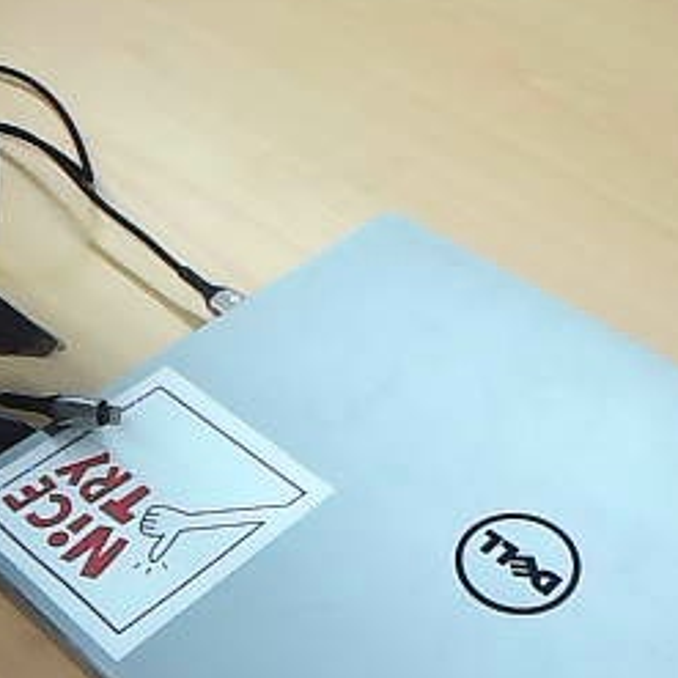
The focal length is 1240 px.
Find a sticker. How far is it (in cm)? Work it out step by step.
Location: (138, 511)
Opposite edges: (28, 587), (244, 422)
Apparent size = √((244 - 28)² + (587 - 422)²) = 272 px
Real size ≈ 9.2 cm
Depth = focal length · real size / apparent size = 1240 · 9.2 / 272 = 41.9 cm
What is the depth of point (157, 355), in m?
0.47
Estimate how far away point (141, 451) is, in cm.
43.3
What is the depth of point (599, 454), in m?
0.44
